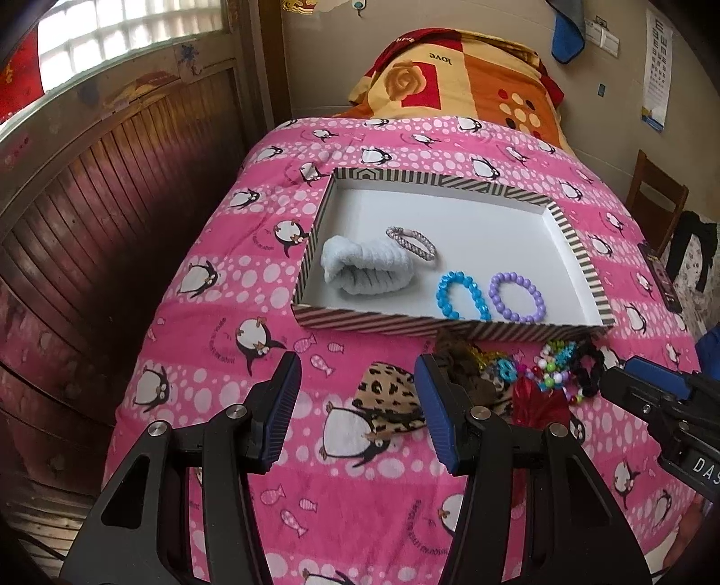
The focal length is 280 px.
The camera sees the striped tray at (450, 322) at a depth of 8.2 in.
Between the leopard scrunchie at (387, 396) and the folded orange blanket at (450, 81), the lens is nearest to the leopard scrunchie.
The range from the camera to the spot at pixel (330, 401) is 8.1 in.
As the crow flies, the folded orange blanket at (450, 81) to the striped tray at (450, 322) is 23.5 in.
